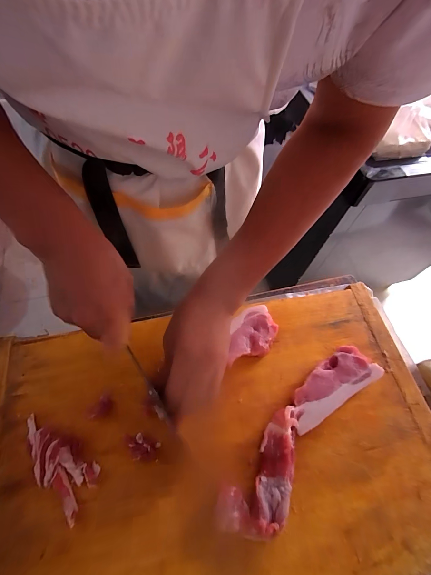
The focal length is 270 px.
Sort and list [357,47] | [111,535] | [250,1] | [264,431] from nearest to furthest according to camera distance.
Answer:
[250,1]
[357,47]
[111,535]
[264,431]

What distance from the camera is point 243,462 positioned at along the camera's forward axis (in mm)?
338

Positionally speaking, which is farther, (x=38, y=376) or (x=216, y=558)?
(x=38, y=376)

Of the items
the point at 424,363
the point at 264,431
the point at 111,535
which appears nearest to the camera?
the point at 111,535

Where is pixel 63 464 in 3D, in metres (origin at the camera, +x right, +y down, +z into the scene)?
(-0.174, 0.203, 0.314)

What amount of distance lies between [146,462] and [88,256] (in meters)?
0.245

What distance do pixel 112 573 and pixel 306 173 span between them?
466mm

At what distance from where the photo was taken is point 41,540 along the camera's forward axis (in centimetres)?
28.8

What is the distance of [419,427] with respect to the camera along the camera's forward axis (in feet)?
1.233

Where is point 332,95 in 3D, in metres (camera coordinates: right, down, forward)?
(0.118, -0.193, 0.277)

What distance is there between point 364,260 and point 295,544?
1.656 metres

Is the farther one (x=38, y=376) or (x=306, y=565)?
(x=38, y=376)

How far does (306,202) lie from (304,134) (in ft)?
0.239

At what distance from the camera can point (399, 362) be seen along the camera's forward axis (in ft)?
1.363

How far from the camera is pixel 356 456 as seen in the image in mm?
349

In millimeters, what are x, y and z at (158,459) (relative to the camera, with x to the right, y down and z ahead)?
(-67, 203, 325)

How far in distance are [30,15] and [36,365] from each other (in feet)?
1.201

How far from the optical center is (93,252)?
27.5 cm

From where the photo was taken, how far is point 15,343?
376mm

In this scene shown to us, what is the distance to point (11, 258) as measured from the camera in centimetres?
145.2

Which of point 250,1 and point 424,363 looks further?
point 424,363

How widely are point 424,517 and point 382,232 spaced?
1.718m

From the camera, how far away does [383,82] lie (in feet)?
0.710
